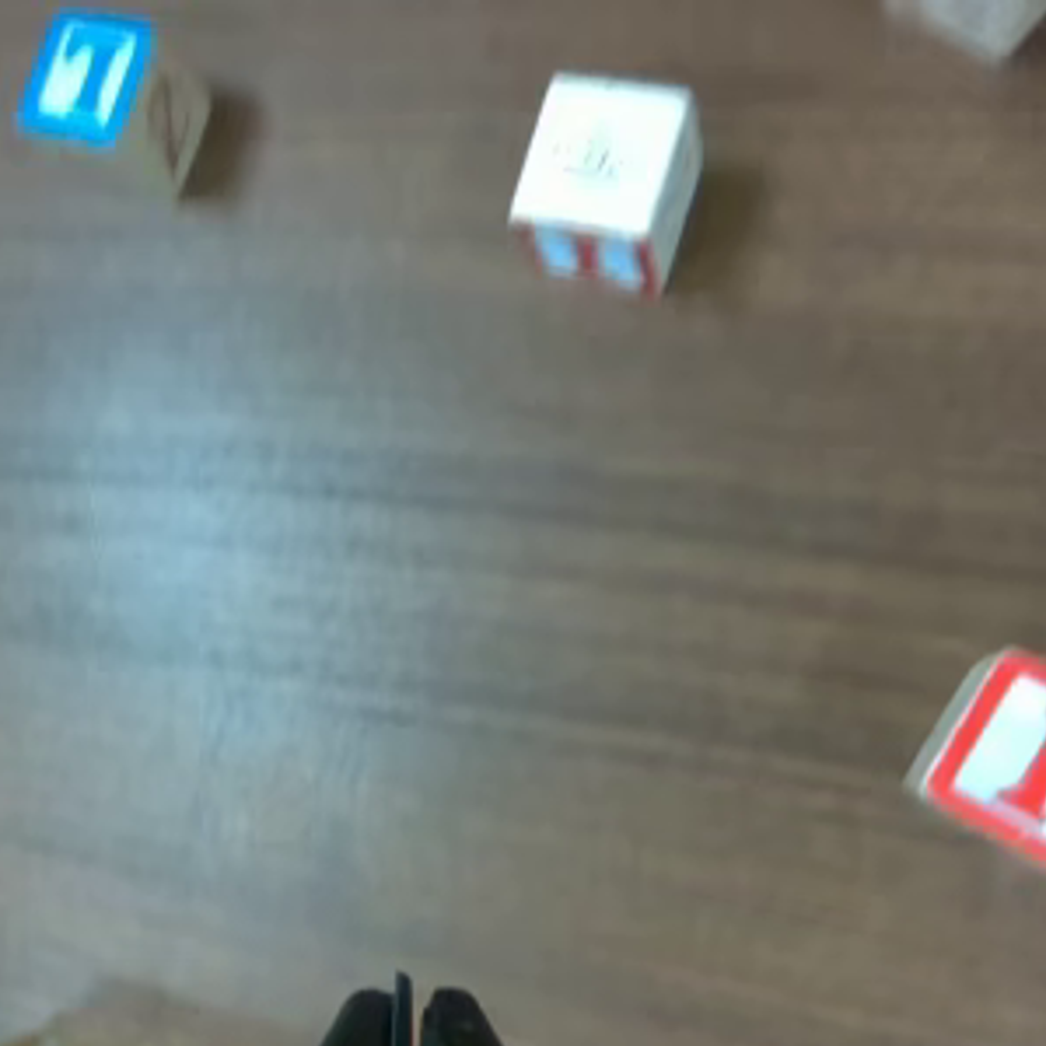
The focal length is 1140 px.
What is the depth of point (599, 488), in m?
0.25
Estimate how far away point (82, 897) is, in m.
0.28
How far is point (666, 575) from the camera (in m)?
0.25
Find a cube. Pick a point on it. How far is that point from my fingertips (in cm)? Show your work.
Where the fingertips would meet: at (410, 1042), depth ≈ 9.5 cm
Cube: at (613, 162), depth ≈ 22.9 cm
Ahead = object depth − fingertip depth = 22.9 − 9.5 = 13.4 cm
Right of the fingertips ≈ 4.1 cm
Down from the fingertips ≈ -12.9 cm
Distance = √(ahead² + right² + down²) = √(13.4² + 4.1² + (-12.9)²) = 19.0 cm
